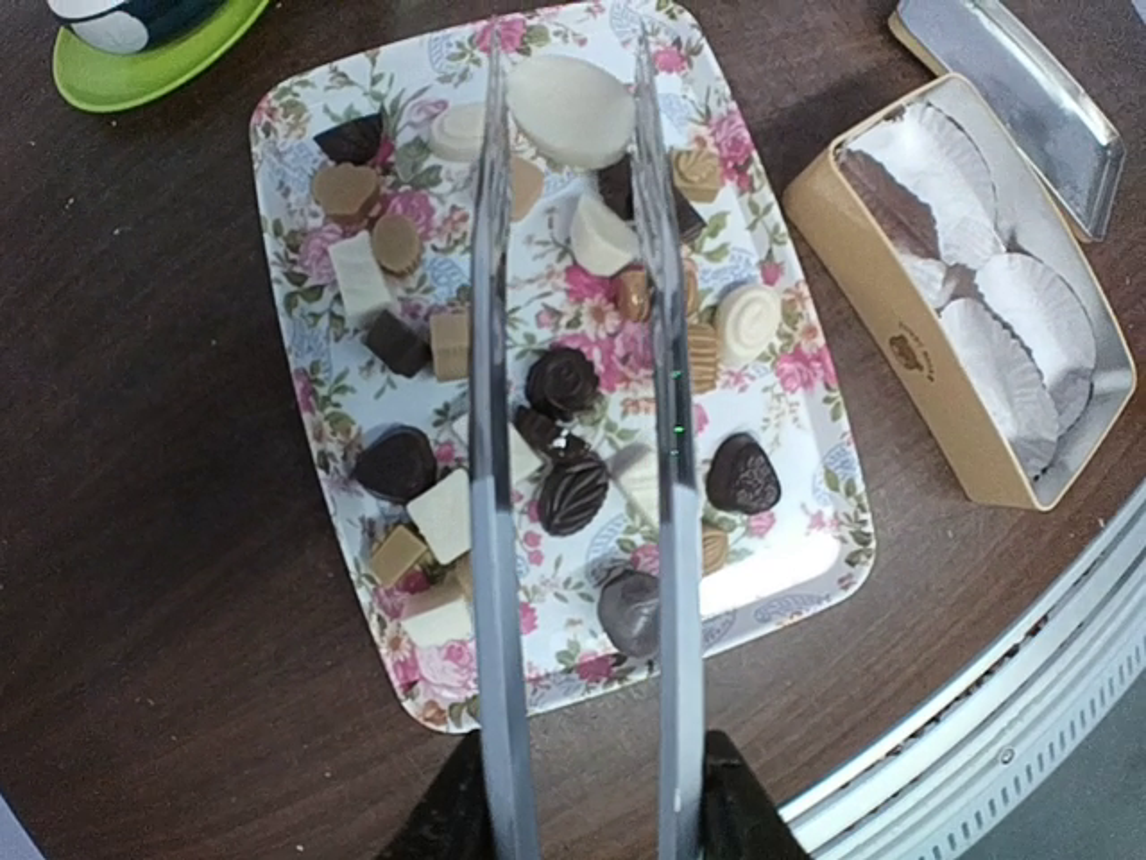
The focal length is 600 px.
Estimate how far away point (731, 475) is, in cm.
23.6
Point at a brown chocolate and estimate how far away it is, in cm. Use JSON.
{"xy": [391, 339], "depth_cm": 21.3}
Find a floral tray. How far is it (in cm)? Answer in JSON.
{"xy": [781, 398], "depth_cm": 25.3}
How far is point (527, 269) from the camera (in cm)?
24.0
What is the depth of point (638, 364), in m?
0.245
